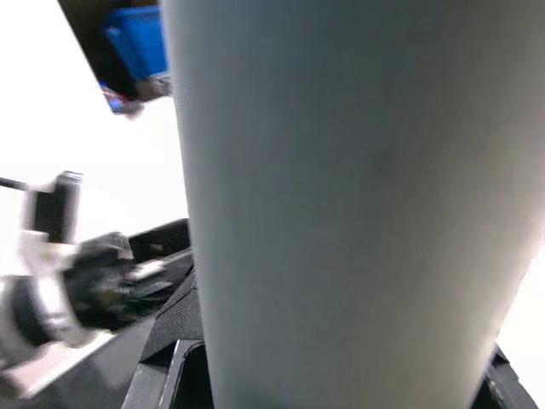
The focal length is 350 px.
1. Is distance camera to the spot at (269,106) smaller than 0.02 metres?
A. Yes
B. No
B
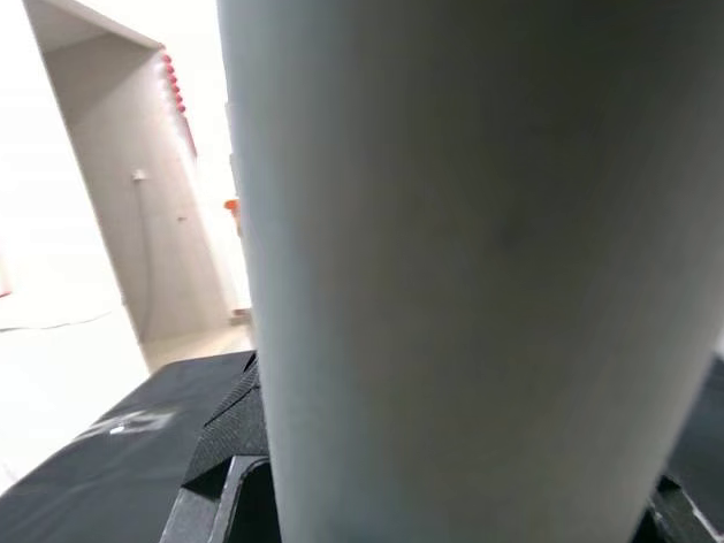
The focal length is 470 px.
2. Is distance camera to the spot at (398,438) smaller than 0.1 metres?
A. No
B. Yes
B
